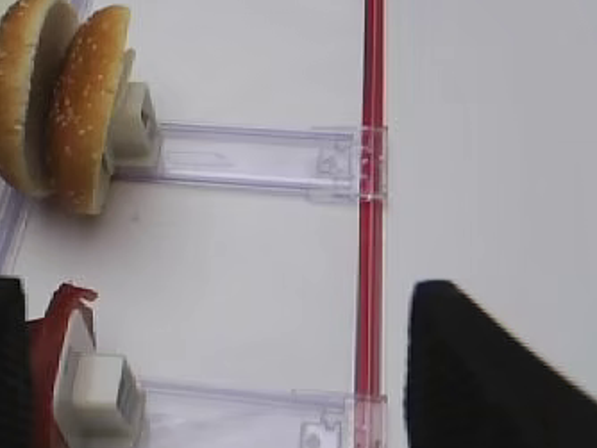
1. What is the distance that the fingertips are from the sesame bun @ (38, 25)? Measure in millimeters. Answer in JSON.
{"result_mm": 250}
